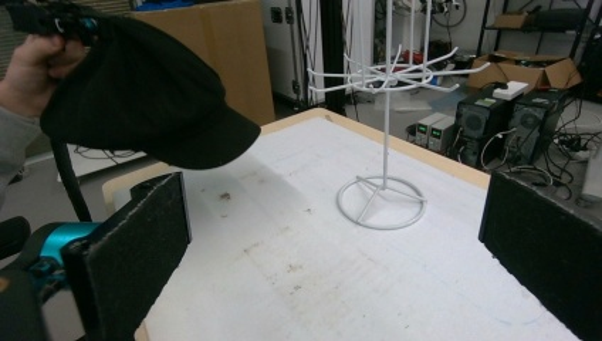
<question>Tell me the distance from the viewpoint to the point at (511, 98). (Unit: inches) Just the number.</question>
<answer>64.0</answer>
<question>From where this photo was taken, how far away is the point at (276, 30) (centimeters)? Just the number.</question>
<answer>247.1</answer>
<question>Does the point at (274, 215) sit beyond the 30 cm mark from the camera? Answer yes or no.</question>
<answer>yes</answer>
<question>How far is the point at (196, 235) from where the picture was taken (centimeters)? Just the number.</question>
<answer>46.8</answer>
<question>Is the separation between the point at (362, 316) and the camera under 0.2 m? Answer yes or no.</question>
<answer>no</answer>
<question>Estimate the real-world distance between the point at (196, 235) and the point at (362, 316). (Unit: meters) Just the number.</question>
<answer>0.270</answer>
